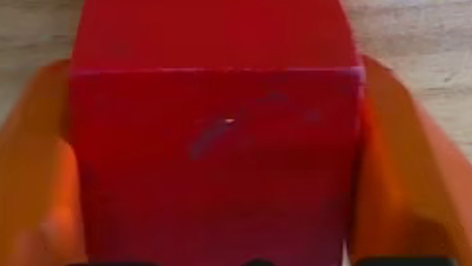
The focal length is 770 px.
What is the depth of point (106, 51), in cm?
10.7
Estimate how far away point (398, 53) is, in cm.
14.7
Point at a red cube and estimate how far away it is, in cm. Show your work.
Position in the image: (210, 104)
Endpoints: (69, 114), (365, 114)
Size in the image = 365 - 69 = 296 px
Physical size ~ 4.1 cm
Depth = focal length * physical size / size in the image = 770 * 4.1 / 296 = 10.7 cm
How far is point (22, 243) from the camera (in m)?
0.094
